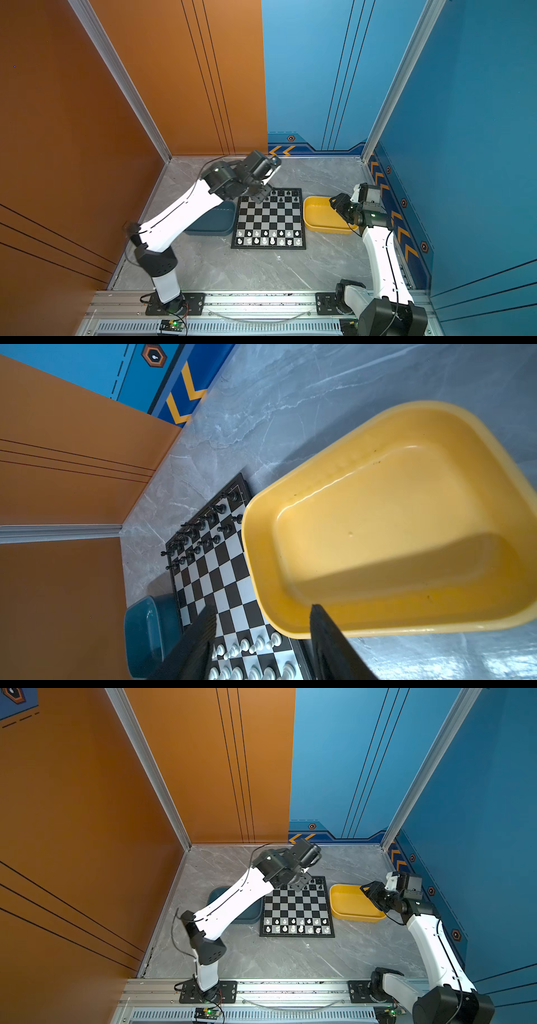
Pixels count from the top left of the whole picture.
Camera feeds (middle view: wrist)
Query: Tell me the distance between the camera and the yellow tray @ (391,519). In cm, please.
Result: 20.7
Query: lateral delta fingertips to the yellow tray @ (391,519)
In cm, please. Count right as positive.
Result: 14.5
